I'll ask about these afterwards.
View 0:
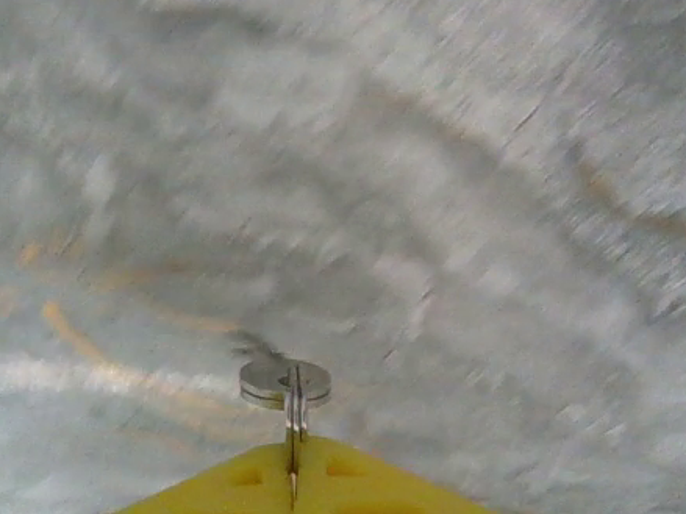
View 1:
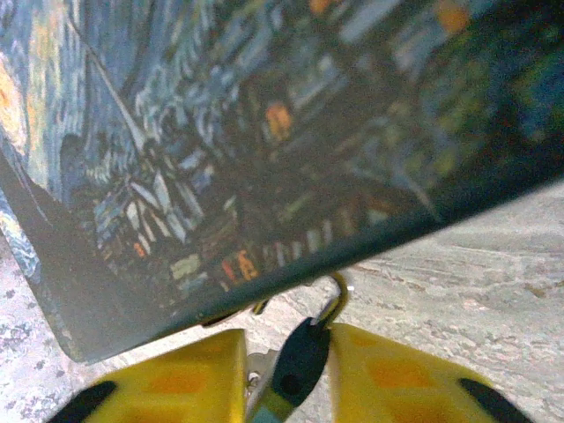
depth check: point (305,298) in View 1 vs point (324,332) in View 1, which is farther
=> Point (305,298) in View 1 is farther.
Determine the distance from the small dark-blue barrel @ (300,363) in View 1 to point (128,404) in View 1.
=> They're about 4.6 cm apart.
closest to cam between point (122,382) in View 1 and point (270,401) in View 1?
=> Point (122,382) in View 1 is nearer the lens.
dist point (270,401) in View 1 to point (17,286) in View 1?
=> It comes to 57.4 cm.
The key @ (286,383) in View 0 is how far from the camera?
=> It's 11.6 cm away.
